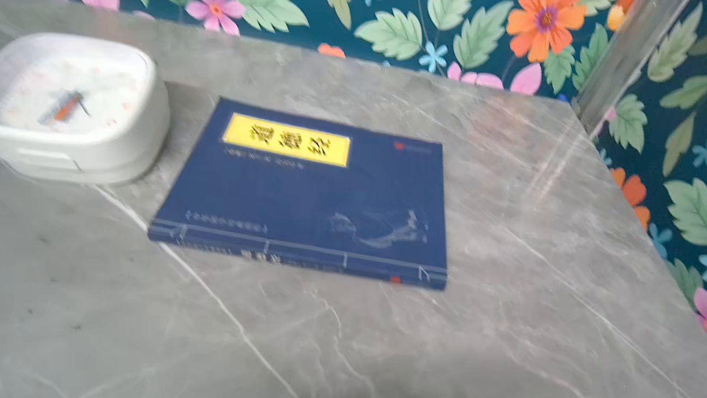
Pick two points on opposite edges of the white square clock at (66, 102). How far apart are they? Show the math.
Real span ≈ 9.4 cm
Opposite edges: (58, 179), (74, 36)
Apparent span = √((74 - 58)² + (179 - 36)²) = 144 px
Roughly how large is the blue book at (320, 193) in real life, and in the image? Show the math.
Real span ≈ 17.8 cm
Opposite edges: (183, 168), (444, 217)
Apparent span = √((444 - 183)² + (217 - 168)²) = 266 px
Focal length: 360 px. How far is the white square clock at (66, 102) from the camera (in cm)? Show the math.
Depth = focal length · real span / apparent span = 360 · 9.4 / 144 = 23.5 cm
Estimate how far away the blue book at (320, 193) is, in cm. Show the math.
Depth = focal length · real span / apparent span = 360 · 17.8 / 266 = 24.1 cm
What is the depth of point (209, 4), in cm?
38.0
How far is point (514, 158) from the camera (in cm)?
34.5
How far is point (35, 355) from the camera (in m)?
0.169
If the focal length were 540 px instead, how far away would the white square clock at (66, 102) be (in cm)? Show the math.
Depth = focal length · real span / apparent span = 540 · 9.4 / 144 = 35.2 cm
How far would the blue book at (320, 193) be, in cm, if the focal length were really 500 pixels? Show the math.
Depth = focal length · real span / apparent span = 500 · 17.8 / 266 = 33.5 cm
